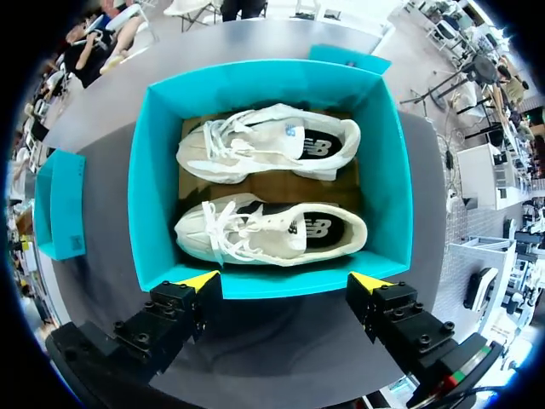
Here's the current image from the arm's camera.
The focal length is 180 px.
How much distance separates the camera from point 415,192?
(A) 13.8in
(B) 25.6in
(A) 13.8in

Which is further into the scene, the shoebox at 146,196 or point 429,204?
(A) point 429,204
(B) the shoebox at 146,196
(A) point 429,204

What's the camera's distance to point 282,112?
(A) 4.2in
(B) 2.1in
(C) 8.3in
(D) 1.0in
(C) 8.3in

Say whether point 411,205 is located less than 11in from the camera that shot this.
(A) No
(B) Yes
(B) Yes

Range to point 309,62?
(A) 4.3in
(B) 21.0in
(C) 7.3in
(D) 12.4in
(C) 7.3in

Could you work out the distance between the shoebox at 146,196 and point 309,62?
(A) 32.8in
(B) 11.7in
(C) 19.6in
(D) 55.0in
(B) 11.7in

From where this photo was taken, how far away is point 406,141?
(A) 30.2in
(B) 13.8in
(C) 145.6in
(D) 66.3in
(B) 13.8in

